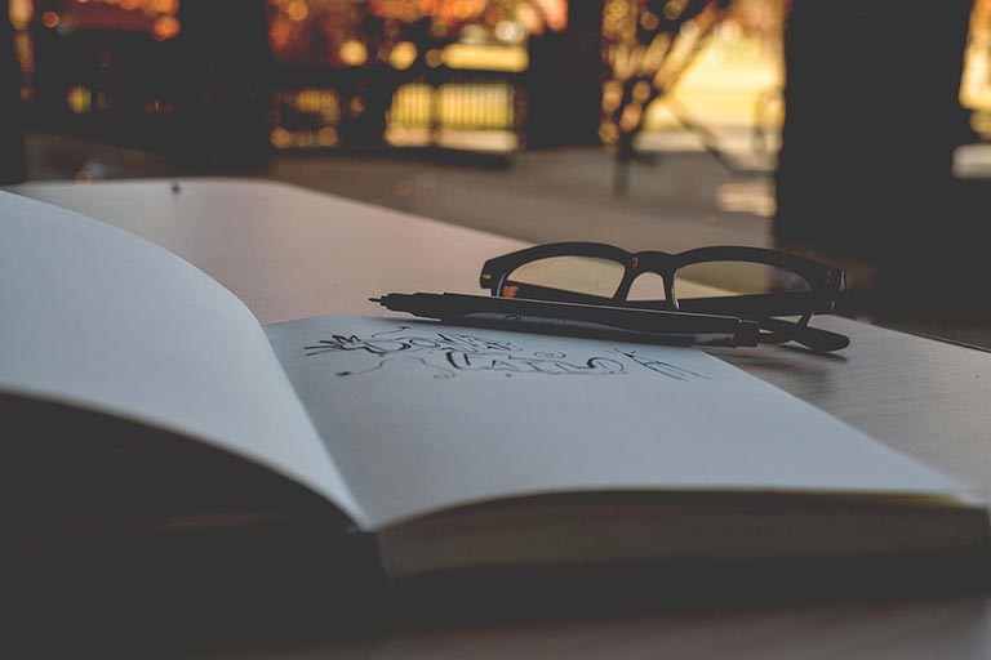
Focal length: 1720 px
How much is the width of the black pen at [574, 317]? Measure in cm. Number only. 0.9
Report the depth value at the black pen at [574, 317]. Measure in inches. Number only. 22.9
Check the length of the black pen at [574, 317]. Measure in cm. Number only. 13.1
